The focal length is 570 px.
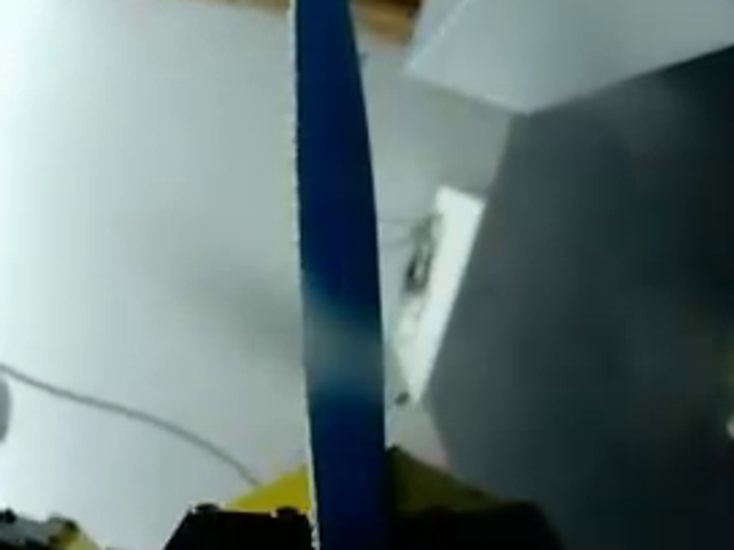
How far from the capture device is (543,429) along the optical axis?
39.6 centimetres

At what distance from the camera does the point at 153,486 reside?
163.1 cm

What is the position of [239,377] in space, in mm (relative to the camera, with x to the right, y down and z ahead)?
(-359, 293, 1581)

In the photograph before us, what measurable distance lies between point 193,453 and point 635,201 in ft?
5.068

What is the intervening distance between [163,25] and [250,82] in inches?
11.58

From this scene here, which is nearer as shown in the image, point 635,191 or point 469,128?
point 635,191

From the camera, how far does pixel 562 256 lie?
1.437ft

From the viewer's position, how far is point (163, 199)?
4.781ft

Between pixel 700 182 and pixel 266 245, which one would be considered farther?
pixel 266 245

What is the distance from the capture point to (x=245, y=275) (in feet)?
4.968

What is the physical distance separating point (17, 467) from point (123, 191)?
1.044 meters

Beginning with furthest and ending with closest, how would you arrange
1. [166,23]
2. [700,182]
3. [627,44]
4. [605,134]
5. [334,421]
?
[166,23], [605,134], [627,44], [700,182], [334,421]

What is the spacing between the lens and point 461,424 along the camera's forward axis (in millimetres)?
559

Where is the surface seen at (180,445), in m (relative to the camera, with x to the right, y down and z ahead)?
(-0.553, 0.511, 1.593)

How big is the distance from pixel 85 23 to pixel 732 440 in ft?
5.434

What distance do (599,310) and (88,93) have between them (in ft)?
4.814

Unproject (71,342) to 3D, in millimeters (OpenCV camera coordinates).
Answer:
(-872, 208, 1535)

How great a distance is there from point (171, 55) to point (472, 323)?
1.174m

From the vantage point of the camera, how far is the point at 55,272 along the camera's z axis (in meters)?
1.488

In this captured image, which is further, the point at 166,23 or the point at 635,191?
the point at 166,23

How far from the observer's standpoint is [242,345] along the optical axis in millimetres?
1558

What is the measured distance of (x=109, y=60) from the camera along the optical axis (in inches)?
53.81

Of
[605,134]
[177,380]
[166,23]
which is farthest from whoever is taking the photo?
[177,380]
